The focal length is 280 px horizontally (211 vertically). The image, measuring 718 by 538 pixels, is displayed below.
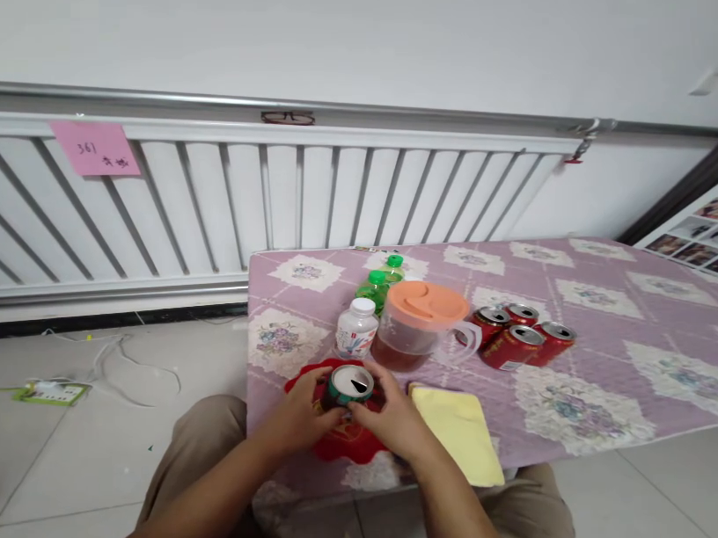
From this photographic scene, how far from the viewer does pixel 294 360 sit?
1.667 ft

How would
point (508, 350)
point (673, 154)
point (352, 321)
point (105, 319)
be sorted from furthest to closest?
point (673, 154) > point (105, 319) > point (508, 350) > point (352, 321)

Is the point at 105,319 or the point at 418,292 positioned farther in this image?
the point at 105,319

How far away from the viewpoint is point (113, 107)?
0.55 m

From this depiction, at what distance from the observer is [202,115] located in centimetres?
62.6

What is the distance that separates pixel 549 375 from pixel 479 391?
0.16 m

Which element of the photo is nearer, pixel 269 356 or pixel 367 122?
pixel 269 356

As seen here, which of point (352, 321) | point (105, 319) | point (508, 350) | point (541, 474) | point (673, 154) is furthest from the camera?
point (673, 154)

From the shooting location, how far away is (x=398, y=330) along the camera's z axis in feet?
1.46

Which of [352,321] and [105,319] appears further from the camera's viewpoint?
[105,319]

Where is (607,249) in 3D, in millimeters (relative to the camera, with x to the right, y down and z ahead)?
(982, -97, 1277)

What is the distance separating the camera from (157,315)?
3.593 feet

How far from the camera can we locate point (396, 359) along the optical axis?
50.3cm

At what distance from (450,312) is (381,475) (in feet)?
1.00

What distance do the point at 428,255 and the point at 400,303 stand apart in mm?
624

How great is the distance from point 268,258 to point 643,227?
176.2 centimetres

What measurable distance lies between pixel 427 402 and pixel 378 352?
126mm

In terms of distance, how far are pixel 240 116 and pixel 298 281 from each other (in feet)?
1.84

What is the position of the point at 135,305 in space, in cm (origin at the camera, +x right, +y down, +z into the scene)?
(-84.9, 18.4, 92.9)

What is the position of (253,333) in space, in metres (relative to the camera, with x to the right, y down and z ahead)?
(-0.230, 0.185, 0.563)

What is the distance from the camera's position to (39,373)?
789 millimetres

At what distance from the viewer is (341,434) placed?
15.68 inches

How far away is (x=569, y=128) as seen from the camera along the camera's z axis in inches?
41.07
